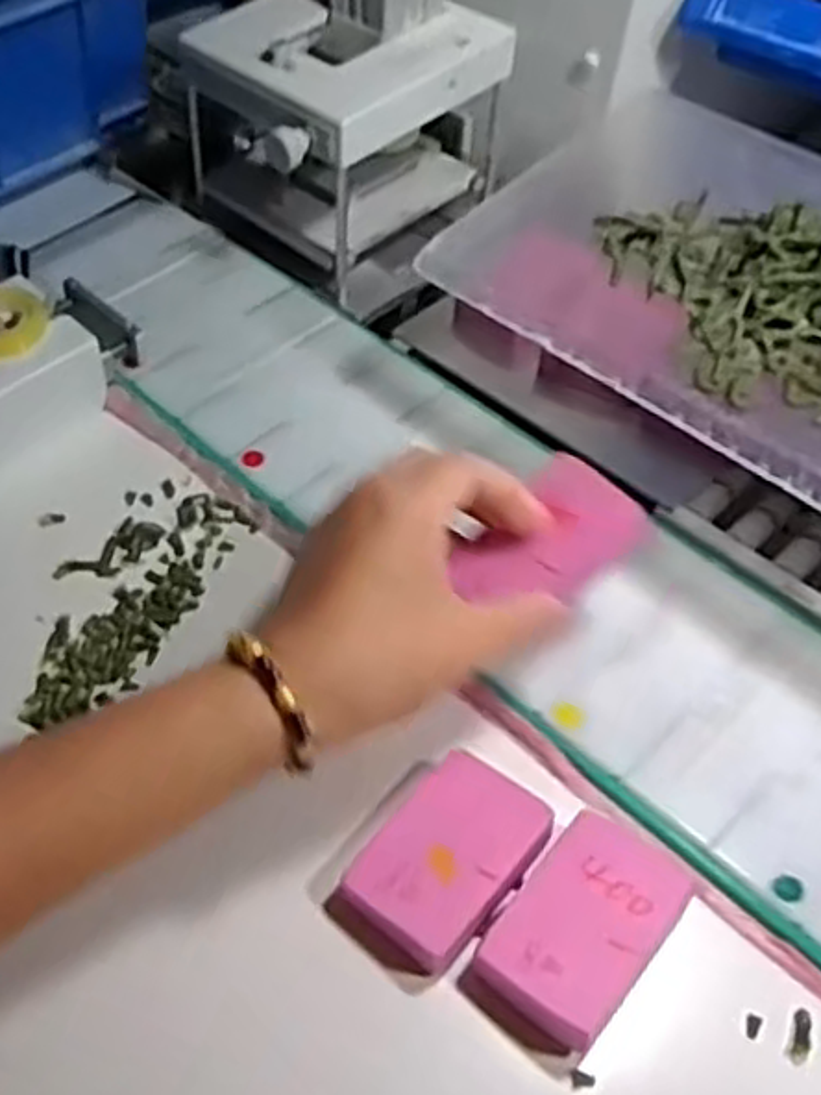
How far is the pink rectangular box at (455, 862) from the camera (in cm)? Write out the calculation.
Edges: (511, 780), (373, 952)
True size ≈ 7.9 cm
Size in the image = sqrt((511 - 373)^2 + (952 - 780)^2) = 221 px
Focal length ≈ 1100 px
Distance = focal length * true size / size in the image = 1100 * 7.9 / 221 = 39.3 cm
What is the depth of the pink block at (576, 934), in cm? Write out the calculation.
Edges: (646, 841), (508, 1031)
True size ≈ 8.1 cm
Size in the image = sqrt((646 - 508)^2 + (1031 - 841)^2) = 235 px
Distance = focal length * true size / size in the image = 1100 * 8.1 / 235 = 37.9 cm
